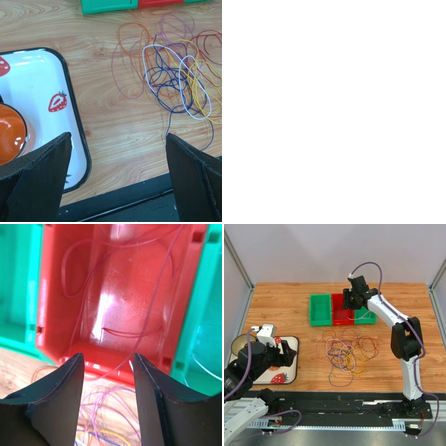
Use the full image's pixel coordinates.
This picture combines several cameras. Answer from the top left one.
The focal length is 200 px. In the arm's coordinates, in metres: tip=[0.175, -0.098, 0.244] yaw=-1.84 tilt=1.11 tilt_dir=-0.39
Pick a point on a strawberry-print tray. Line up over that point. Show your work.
Strawberry-print tray: pixel (72, 106)
Spot straight below the gripper: (89, 149)
Gap right in the picture ≈ -0.036 m
Gap up in the picture ≈ 0.076 m
Picture right, in the arm's axes = (cos(yaw), sin(yaw)) = (cos(-1.84), sin(-1.84)) = (-0.266, -0.964)
Picture up, in the arm's axes = (-sin(yaw), cos(yaw)) = (0.964, -0.266)
Move = gap right * picture right + gap up * picture up = -0.036 * (-0.266, -0.964) + 0.076 * (0.964, -0.266) = (0.083, 0.014) m
Goal = tip + move = (0.175, -0.098) + (0.083, 0.014) = (0.258, -0.084) m
Distance to move = sqrt(0.083^2 + 0.014^2) = 0.084 m
Lined up before the move (within 0.02 m)? 0.084 >= 0.02, so no
